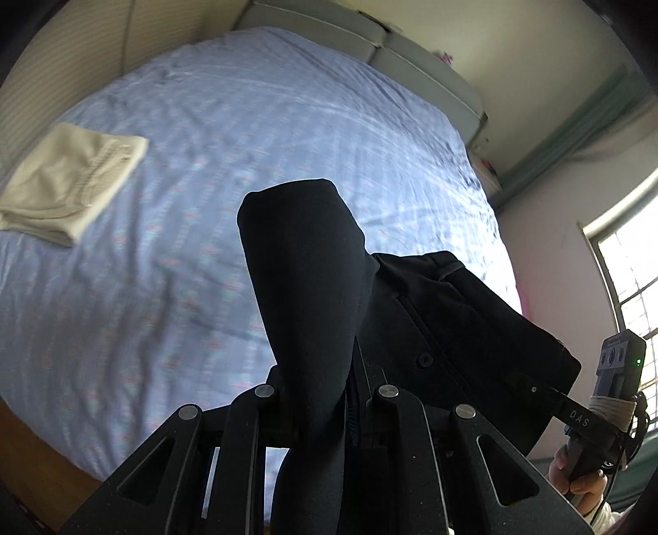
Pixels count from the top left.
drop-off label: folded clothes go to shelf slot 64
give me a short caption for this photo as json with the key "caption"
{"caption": "black garment held by a gripper over a bed with a blue cover"}

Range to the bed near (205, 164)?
0.415 m

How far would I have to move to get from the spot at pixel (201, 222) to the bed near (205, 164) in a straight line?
0.141 m

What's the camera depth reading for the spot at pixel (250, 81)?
0.620 m

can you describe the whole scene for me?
it's a bedroom with a large bed that has a blue patterned cover and a grey headboard, and a folded cream cloth lies on the left side of it. in front, a black gripper holds a black garment, and a hand grips a dark handheld device at the lower right. a bright window and greenish curtains are on the right.

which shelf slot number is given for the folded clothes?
the folded clothes go to shelf slot 64.

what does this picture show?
a black gripper is holding up a dark piece of clothing in front of a bed with a blue patterned cover.

